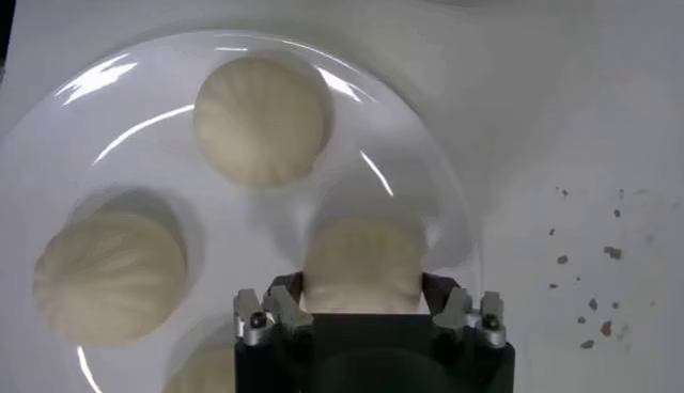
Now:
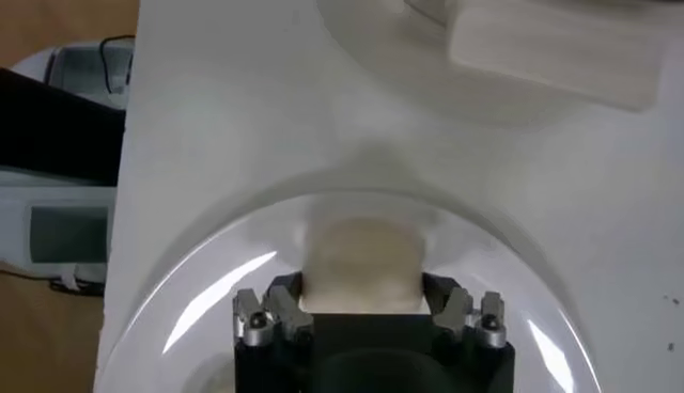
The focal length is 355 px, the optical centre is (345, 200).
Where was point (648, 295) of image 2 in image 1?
[543, 185]
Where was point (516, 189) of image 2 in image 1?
[436, 69]
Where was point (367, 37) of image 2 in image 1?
out of view
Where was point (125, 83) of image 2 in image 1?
out of view
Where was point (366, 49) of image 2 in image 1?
out of view
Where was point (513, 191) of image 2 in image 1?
[433, 71]
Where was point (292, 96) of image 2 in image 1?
out of view
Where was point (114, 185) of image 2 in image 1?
hidden
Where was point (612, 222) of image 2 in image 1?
[524, 114]
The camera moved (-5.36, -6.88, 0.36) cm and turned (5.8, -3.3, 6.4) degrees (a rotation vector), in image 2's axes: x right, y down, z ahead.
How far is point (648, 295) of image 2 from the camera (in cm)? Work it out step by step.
In image 1: (543, 185)
Lens distortion: small
Without the rotation = (543, 185) rotated by (-5.8, 3.3, -6.4) degrees = (569, 197)
Disparity in y = 197 - 295 = -98 px
Pixels from centre = 197 - 200 = -3 px
Depth = (focal length × move down - pixels from centre × move ahead) / disparity = (355 × (-6.88) - (-3) × 0.36) / (-98) = (-2442.4 - (-1.08)) / (-98) = -2441.32 / (-98) = 24.9 cm
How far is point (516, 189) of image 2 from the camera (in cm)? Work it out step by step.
In image 1: (436, 69)
Lens distortion: small
Without the rotation = (436, 69) rotated by (-5.8, 3.3, -6.4) degrees = (442, 97)
Disparity in y = 97 - 189 = -92 px
Pixels from centre = 97 - 200 = -103 px
Depth = (focal length × move down - pixels from centre × move ahead) / disparity = (355 × (-6.88) - (-103) × 0.36) / (-92) = (-2442.4 - (-37.08)) / (-92) = -2405.32 / (-92) = 26.1 cm
